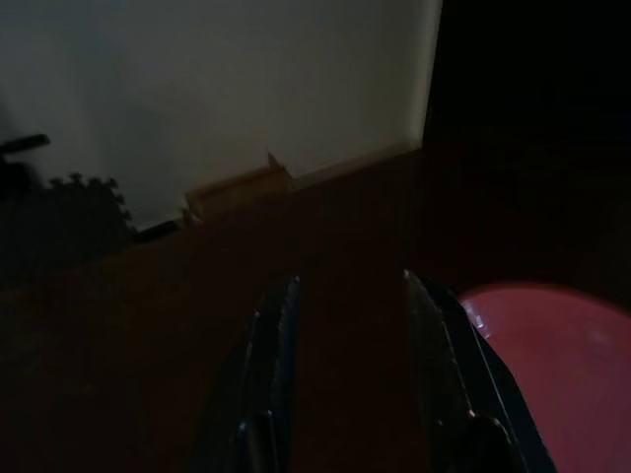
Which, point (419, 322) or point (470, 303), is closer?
point (419, 322)

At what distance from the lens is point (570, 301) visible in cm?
35.1

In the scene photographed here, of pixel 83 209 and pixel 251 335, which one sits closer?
pixel 251 335

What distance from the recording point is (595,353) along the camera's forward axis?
33.2 centimetres

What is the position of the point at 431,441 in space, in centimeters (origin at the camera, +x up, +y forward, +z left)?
(-3.8, 7.5, -2.0)

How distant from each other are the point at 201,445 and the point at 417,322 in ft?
0.172

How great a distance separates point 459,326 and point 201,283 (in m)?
0.385

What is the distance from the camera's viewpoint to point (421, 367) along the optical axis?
85 mm

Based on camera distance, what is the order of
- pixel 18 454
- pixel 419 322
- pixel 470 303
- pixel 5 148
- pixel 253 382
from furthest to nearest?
pixel 5 148
pixel 470 303
pixel 18 454
pixel 419 322
pixel 253 382

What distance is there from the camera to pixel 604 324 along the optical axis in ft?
1.117

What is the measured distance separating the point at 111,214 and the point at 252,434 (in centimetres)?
106.0

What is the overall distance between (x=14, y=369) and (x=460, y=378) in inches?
15.97

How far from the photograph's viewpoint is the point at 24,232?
2.982 feet

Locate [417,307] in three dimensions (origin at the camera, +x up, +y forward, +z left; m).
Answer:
(-0.017, 0.096, -0.022)

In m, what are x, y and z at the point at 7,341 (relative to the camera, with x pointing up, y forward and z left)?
(-0.096, 0.370, 0.290)

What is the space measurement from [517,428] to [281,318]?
0.047 m

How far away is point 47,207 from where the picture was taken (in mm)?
923

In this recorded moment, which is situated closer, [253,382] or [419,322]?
[253,382]

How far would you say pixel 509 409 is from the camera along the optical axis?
6.8 cm

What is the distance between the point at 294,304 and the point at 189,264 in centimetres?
39.4

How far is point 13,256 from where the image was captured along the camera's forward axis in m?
0.908

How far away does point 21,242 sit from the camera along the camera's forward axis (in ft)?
2.984

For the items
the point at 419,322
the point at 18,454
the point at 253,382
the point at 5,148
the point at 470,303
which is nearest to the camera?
the point at 253,382
